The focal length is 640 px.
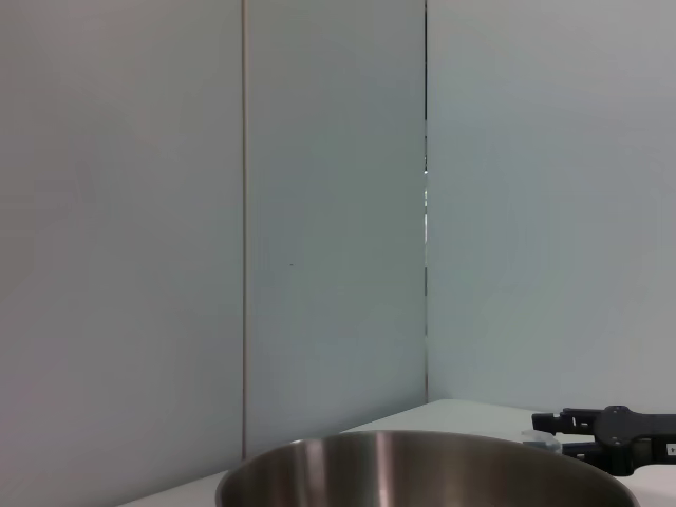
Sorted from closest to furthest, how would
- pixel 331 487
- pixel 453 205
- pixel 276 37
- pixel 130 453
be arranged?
pixel 331 487
pixel 130 453
pixel 276 37
pixel 453 205

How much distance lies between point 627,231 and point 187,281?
547 mm

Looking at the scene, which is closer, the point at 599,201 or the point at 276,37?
the point at 276,37

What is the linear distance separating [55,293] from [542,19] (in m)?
0.723

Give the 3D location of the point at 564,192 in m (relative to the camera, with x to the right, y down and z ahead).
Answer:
(0.311, -0.085, 0.862)

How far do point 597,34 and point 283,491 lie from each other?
0.726m

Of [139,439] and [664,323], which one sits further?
[664,323]

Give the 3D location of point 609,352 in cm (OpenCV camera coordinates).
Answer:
(35.3, 12.2, 82.2)

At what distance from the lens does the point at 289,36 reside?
2.441 ft

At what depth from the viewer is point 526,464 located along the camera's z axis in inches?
16.16

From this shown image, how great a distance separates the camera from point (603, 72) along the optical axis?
836 millimetres

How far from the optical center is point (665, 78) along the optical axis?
2.590 ft

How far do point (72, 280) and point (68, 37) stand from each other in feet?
0.645

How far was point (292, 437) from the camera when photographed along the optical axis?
735 millimetres

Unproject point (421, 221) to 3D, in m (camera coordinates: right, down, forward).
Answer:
(0.139, -0.054, 0.981)

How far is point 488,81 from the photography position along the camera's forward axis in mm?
937

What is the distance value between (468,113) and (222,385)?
1.817ft

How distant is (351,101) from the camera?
2.755ft

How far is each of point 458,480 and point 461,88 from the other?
678 millimetres

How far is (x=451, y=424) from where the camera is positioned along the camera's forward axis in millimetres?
804

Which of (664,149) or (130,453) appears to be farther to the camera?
(664,149)

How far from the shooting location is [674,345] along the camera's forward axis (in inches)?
30.63

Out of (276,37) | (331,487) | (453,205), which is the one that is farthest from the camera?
(453,205)
